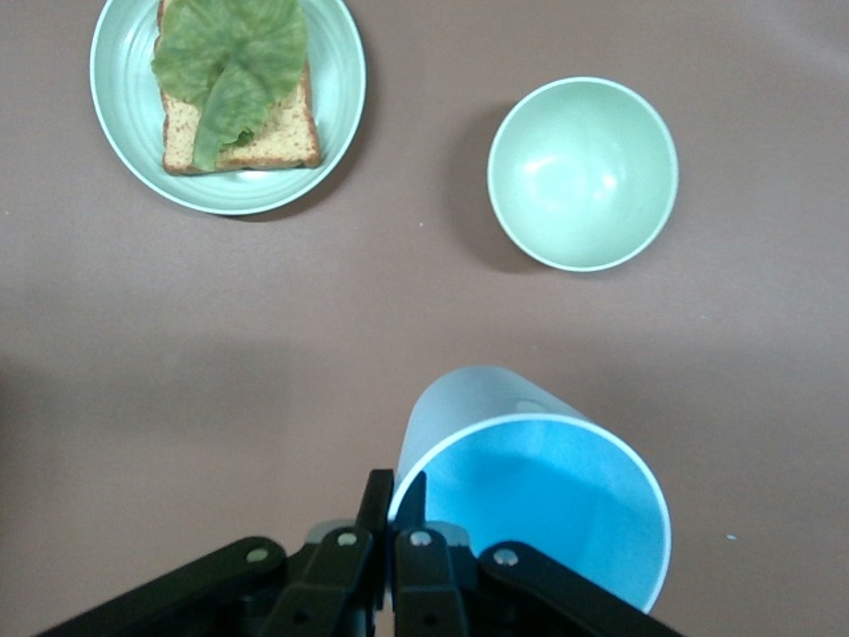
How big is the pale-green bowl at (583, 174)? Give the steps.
Real size: about 13.5 cm
Edges: (583, 77), (583, 271)
Apparent size = 271 - 77 = 194 px
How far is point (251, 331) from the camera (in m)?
0.412
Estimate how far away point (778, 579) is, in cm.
44.7
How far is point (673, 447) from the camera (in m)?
0.434
